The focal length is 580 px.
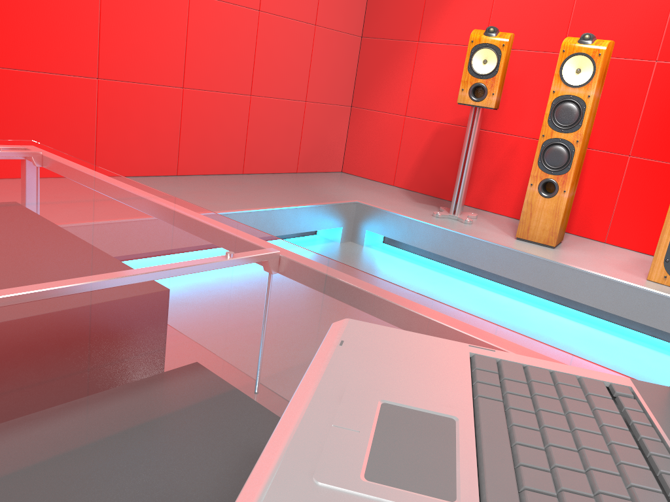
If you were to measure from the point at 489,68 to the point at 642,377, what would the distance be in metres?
1.73

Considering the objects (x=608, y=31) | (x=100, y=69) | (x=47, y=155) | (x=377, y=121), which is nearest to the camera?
(x=47, y=155)

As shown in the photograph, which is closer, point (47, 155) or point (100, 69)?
point (47, 155)

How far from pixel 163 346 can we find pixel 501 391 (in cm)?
25

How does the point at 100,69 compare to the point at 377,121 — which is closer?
the point at 100,69

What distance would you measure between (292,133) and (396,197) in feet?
2.84

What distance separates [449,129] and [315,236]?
1.20m

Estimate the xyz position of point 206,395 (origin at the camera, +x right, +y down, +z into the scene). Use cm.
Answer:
(-8, 9, 37)

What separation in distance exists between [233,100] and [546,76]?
1869mm

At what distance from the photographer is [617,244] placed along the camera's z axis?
3.27 metres

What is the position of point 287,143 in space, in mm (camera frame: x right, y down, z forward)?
(-327, -741, 3997)

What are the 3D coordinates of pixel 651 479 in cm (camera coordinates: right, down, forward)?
(17, 13, 32)

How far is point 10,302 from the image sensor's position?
46 centimetres

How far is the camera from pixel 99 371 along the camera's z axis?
1.25 ft

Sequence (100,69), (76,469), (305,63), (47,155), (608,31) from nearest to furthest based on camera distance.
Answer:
(76,469)
(47,155)
(100,69)
(608,31)
(305,63)

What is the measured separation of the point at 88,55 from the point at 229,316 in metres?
2.76

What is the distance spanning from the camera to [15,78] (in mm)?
2610

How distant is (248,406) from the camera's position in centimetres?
37

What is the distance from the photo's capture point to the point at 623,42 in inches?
123

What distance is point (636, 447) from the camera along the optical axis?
0.35 metres

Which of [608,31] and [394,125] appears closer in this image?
[608,31]

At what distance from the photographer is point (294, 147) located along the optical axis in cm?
405

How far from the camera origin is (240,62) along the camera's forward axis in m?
3.51
